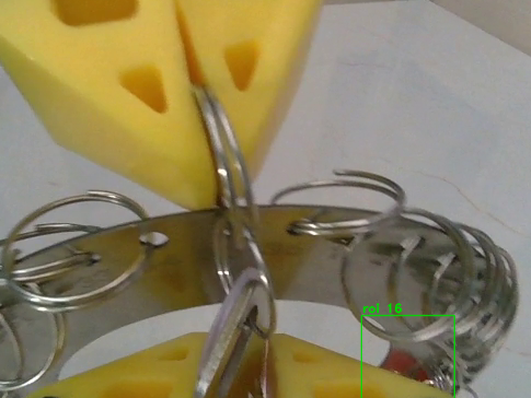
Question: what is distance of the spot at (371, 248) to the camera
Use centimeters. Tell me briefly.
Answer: The spot at (371, 248) sits about 9.8 cm away.

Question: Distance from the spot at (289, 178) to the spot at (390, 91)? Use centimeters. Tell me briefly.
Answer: approx 20.2 cm

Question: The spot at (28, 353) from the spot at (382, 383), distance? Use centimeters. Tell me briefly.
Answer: Approximately 8.3 cm.

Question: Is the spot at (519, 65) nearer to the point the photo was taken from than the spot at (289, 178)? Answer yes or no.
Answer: no

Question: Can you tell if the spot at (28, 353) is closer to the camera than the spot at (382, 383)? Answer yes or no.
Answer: no

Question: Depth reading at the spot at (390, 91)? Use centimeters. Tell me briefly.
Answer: The spot at (390, 91) sits about 48.3 cm away.

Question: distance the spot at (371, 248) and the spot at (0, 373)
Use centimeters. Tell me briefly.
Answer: They're about 9.5 cm apart.

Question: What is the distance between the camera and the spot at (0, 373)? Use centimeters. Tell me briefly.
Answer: Looks like 10.1 cm.

